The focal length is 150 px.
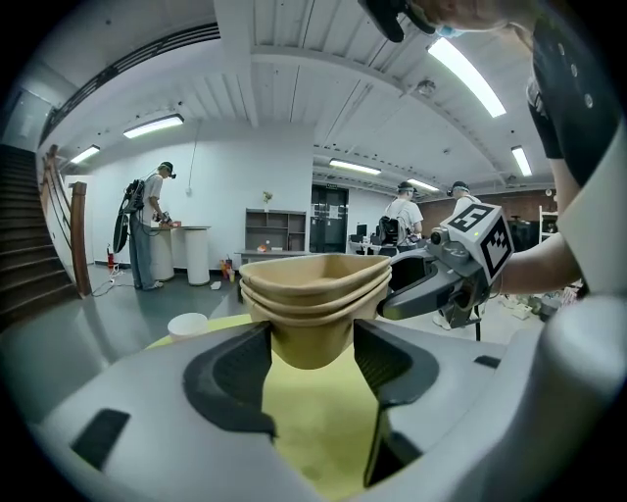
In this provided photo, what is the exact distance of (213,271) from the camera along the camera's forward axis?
6.282 feet

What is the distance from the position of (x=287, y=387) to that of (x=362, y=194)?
488.4cm

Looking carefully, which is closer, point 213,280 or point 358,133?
point 213,280

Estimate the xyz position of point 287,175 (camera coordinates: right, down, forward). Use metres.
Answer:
(-0.355, -1.102, 1.975)

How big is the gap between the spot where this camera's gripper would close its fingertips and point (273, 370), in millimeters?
239

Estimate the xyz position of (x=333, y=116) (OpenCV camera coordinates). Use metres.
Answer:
(0.315, -1.999, 1.720)

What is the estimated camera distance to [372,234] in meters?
3.683

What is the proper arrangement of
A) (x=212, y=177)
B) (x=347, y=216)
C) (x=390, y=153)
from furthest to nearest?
(x=347, y=216), (x=390, y=153), (x=212, y=177)

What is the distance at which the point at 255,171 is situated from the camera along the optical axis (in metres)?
1.863

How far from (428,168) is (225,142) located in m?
4.218

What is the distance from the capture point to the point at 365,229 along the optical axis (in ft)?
13.296

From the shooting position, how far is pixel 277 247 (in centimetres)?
208.0

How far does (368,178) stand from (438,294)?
4.239 meters

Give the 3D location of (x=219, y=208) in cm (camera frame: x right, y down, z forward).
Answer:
(-128.5, -60.1, 182.4)

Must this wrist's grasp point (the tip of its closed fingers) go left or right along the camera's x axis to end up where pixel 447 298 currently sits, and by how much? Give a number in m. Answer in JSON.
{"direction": "right", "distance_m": 0.132}

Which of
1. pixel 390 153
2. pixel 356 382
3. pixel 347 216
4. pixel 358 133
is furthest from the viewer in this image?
pixel 347 216

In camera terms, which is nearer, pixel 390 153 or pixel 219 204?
pixel 219 204

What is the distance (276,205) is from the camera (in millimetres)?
2003

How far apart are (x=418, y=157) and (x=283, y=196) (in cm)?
296.6

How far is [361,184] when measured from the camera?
4.035 meters

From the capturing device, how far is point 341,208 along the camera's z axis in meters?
4.361

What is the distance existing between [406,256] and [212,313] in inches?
54.61

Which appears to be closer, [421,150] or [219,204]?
[219,204]

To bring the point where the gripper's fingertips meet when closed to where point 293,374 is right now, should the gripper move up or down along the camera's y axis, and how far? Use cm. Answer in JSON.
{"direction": "down", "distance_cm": 18.2}

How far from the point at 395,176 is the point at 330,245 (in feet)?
8.817

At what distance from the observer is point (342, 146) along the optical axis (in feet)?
8.319

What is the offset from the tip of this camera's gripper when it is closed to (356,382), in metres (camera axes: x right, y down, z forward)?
(0.072, 0.188, 0.102)
